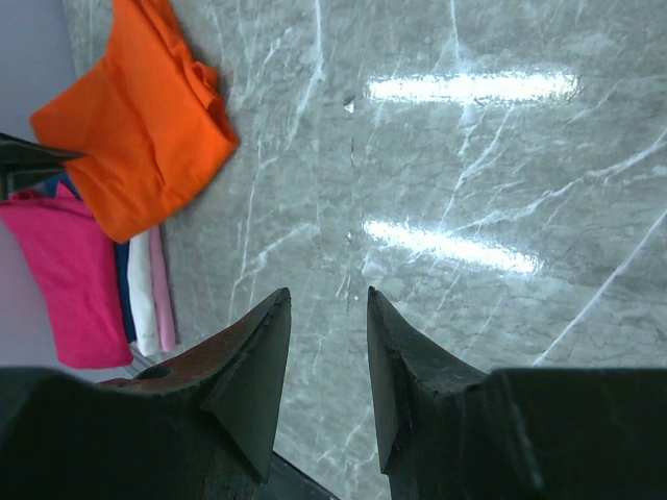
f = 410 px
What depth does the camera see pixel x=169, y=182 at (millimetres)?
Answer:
439
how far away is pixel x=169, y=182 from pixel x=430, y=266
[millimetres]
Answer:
297
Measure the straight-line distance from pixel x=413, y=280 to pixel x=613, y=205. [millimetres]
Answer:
143
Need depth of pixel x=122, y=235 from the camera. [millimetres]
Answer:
477
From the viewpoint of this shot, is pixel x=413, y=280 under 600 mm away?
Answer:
Yes.
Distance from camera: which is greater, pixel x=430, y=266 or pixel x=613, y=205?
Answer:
pixel x=430, y=266
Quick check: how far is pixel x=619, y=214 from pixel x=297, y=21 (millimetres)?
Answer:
269
